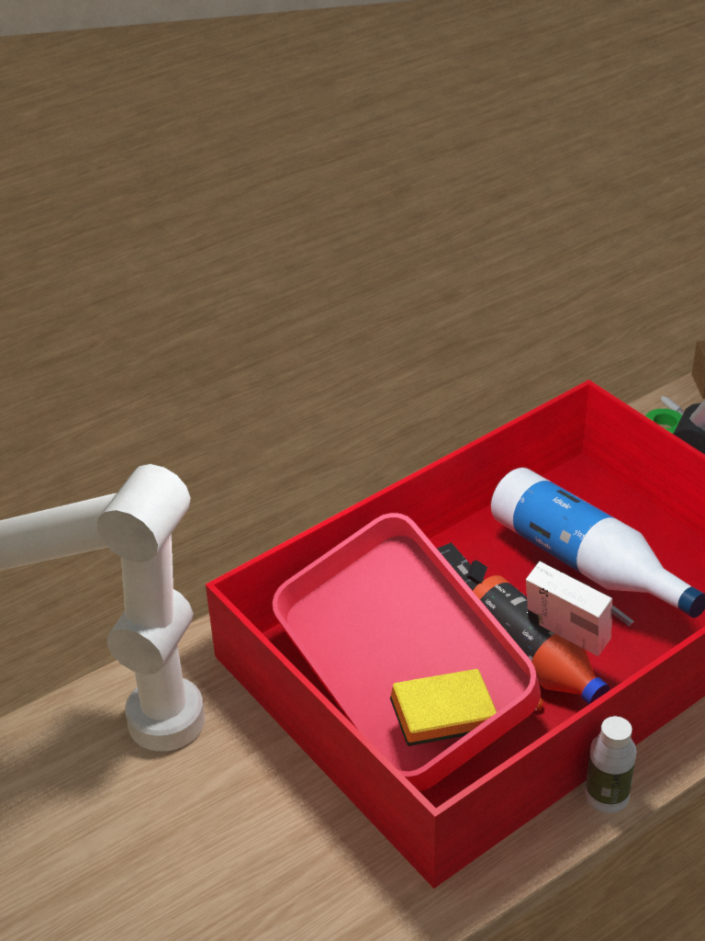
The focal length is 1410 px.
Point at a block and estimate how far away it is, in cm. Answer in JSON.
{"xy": [476, 572], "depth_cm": 164.5}
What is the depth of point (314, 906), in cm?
140.7
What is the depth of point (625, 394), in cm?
312.2
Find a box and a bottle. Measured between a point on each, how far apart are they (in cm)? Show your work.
Box: at (569, 608), depth ~ 151.9 cm
Bottle: at (587, 539), depth ~ 163.2 cm
Difference across the image ~ 7.9 cm
Depth difference = 163.2 - 151.9 = 11.3 cm
Distance = sqrt(difference across the image**2 + depth difference**2) = sqrt(7.9**2 + 11.3**2) = 13.8 cm
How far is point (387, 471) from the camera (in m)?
2.945
